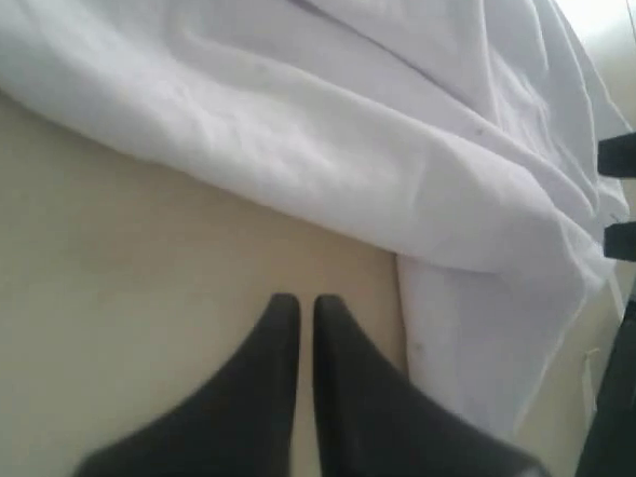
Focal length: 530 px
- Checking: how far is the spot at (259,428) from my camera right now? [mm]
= 64
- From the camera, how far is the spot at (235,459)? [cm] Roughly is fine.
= 6
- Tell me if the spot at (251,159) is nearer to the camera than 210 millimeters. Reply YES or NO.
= YES
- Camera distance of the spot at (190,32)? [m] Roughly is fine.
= 0.16
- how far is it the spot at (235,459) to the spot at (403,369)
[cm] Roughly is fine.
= 19
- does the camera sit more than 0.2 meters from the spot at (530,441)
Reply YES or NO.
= YES
